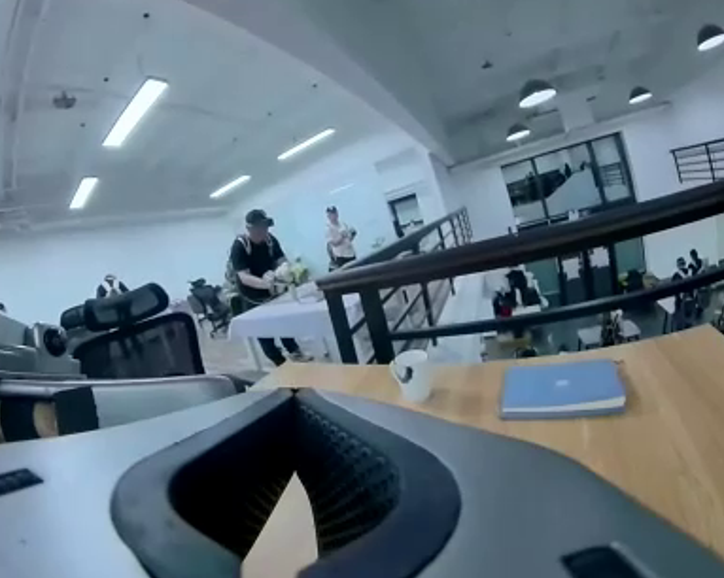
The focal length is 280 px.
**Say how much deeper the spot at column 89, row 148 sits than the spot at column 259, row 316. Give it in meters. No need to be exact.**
0.9 m, approximately.

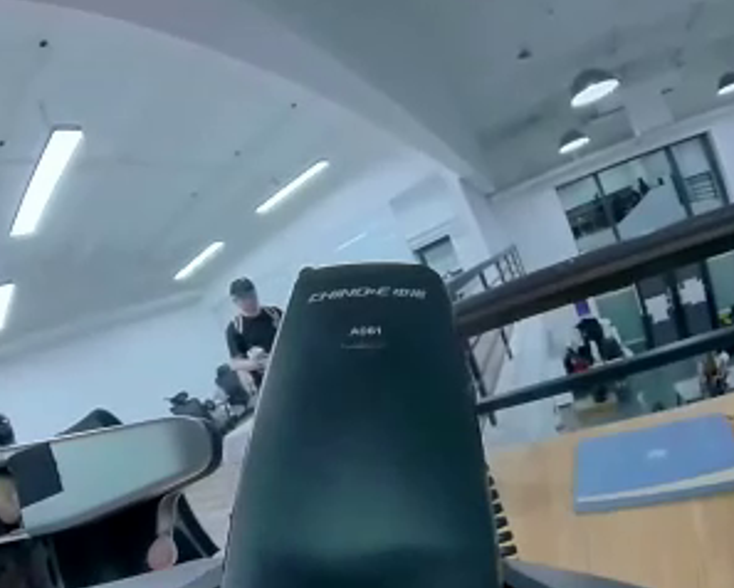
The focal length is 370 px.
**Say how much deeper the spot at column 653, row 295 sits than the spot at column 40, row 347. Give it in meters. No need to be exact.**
1.6 m, approximately.

